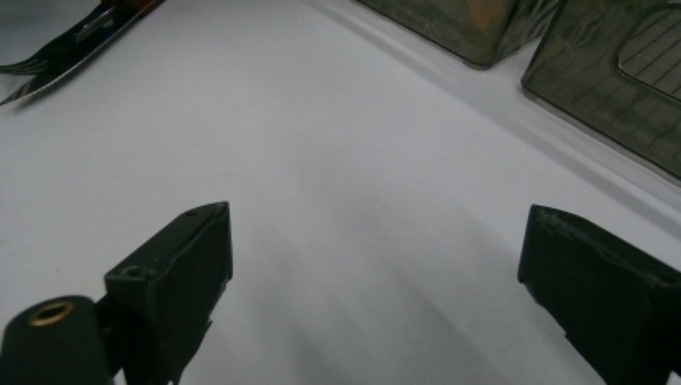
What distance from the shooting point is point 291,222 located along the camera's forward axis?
0.144 meters

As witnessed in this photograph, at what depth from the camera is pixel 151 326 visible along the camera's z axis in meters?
0.057

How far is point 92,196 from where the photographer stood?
0.151 meters

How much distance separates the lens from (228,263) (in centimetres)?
8.6

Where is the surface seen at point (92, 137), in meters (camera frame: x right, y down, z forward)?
(-0.123, -0.028, 0.172)

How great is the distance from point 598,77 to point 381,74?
107mm

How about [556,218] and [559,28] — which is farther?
[559,28]

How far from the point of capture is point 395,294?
12.6 cm

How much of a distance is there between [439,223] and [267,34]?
0.565 feet

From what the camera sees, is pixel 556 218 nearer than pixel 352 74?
Yes

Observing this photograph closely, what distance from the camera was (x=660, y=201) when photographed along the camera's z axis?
0.153 m

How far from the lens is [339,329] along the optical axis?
11.9 cm

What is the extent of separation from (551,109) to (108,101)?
0.786ft

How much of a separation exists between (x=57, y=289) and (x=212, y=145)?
84 millimetres

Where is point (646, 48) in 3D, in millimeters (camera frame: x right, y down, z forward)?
(127, -60, 144)

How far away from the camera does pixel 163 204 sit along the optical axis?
14.9 cm

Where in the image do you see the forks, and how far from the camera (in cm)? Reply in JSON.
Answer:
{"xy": [61, 44], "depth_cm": 21.1}

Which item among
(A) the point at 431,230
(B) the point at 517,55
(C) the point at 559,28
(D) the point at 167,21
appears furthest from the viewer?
(D) the point at 167,21
